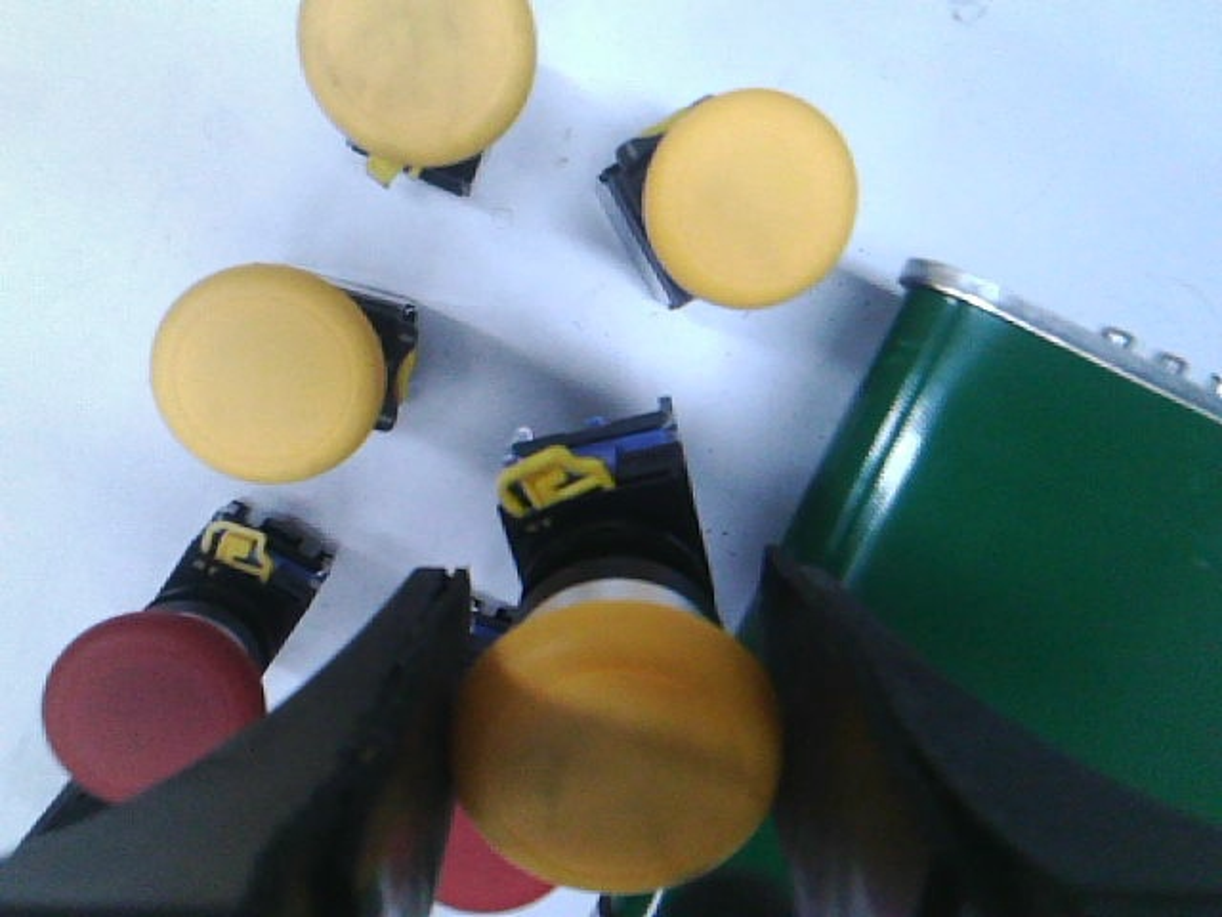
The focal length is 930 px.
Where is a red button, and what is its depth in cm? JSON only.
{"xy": [155, 686], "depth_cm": 16.8}
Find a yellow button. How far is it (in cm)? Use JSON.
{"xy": [270, 363], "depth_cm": 16.0}
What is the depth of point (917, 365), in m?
0.183
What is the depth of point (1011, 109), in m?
0.245
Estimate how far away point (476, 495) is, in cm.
24.6
